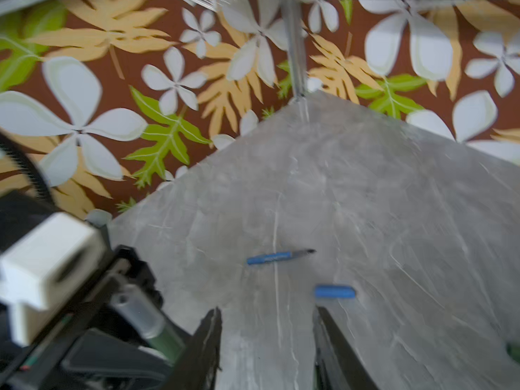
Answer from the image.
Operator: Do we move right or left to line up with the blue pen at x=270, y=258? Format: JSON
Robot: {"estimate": "right"}
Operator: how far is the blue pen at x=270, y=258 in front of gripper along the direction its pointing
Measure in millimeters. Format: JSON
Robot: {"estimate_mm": 254}
